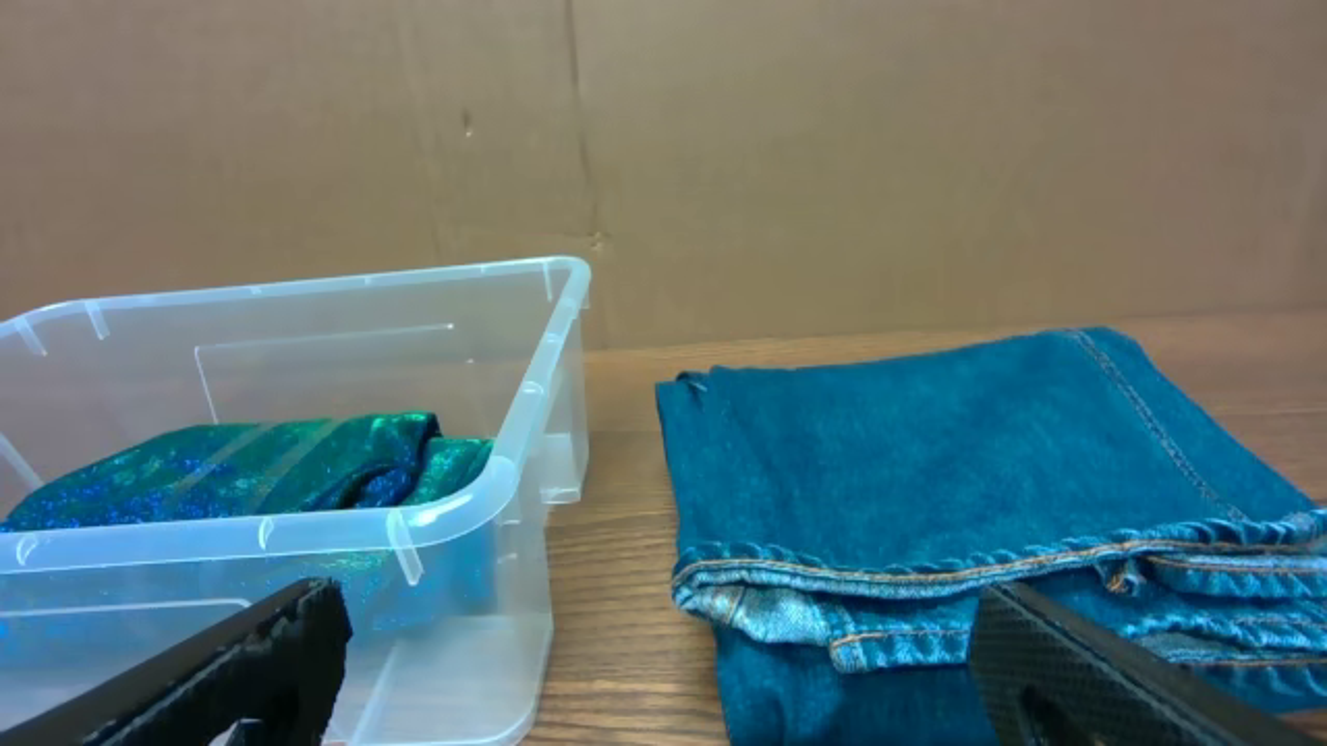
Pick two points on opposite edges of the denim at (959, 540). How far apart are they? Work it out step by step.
Real size ≈ 26.1 cm
Opposite edges: (674, 570), (1312, 504)
Size in pixels = √((1312 - 674)² + (570 - 504)²) = 641 px
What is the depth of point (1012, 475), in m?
0.31
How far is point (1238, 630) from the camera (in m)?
0.24
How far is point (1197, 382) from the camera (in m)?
0.49
